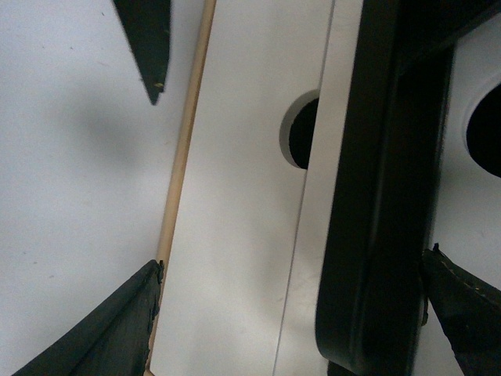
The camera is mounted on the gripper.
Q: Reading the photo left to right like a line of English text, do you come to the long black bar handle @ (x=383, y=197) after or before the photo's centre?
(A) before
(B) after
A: B
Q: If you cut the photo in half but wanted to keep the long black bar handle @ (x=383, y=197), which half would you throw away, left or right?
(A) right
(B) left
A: B
